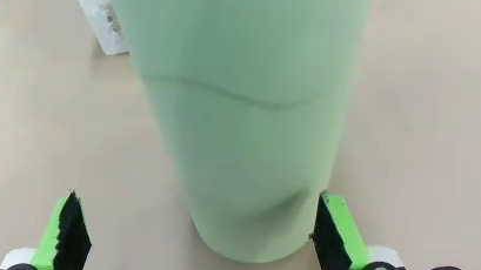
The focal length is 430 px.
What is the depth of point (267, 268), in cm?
18.6
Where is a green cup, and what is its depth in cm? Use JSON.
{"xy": [242, 49], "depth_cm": 10.7}
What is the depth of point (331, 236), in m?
0.114
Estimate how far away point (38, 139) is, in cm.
27.6
